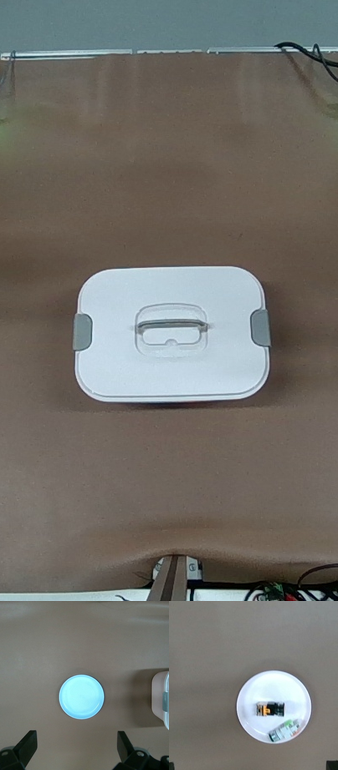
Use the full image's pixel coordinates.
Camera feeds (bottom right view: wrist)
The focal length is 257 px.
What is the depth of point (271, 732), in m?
0.647
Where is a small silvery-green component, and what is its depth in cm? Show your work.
Pixel: (286, 730)
Edges: (271, 740), (299, 722)
Apparent size = √((299 − 271)² + (740 − 722)²) = 33 px
Physical size ≈ 8.3 cm
Depth = focal length × physical size ÷ apparent size = 257 × 8.3 ÷ 33 = 64.6 cm
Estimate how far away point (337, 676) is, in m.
0.639
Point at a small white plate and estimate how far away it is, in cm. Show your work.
Pixel: (272, 684)
Edges: (236, 707), (311, 707)
Apparent size = 311 − 236 = 75 px
Physical size ≈ 18.6 cm
Depth = focal length × physical size ÷ apparent size = 257 × 18.6 ÷ 75 = 63.7 cm
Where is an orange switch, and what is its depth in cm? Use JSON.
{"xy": [271, 710], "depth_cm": 61.4}
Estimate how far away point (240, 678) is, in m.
0.644
